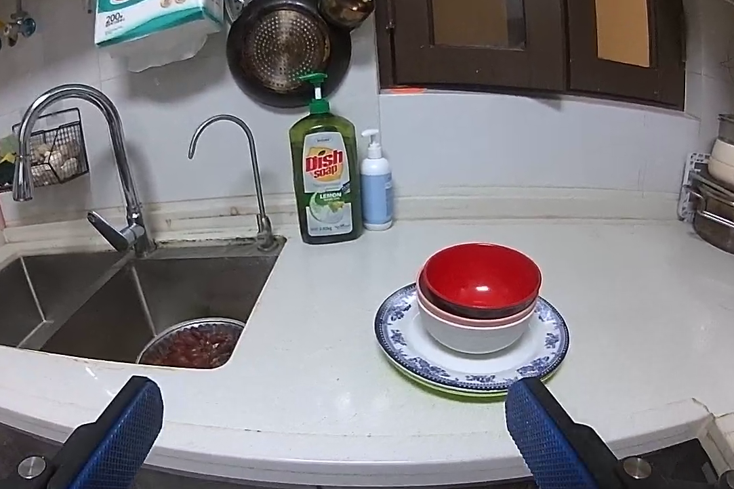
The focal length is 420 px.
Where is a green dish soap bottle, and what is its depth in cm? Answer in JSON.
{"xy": [322, 138], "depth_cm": 64.5}
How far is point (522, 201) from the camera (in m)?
0.765
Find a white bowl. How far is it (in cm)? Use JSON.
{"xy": [468, 340], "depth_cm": 37.4}
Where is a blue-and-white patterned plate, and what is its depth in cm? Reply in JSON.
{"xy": [438, 368], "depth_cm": 38.4}
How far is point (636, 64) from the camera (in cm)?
68.0
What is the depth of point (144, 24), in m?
0.570
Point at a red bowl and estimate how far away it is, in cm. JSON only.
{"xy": [480, 282], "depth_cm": 43.7}
